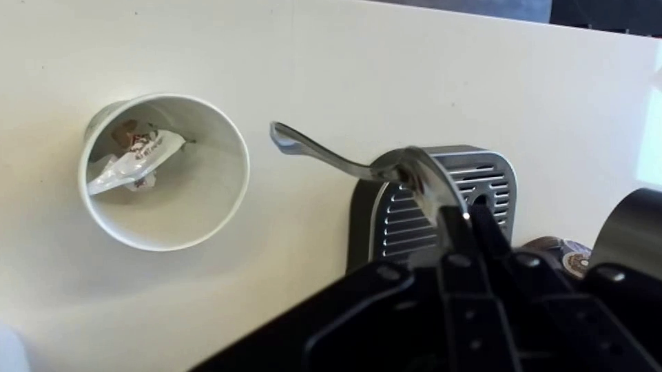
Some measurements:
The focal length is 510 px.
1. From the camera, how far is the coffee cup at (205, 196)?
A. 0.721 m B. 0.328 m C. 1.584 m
B
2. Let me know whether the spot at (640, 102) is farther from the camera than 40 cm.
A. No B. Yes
B
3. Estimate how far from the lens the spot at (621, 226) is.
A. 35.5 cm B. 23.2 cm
A
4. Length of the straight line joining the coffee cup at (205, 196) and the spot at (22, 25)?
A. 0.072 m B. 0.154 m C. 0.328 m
B
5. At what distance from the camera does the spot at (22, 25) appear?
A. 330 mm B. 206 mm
A
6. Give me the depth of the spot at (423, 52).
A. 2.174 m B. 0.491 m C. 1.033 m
B
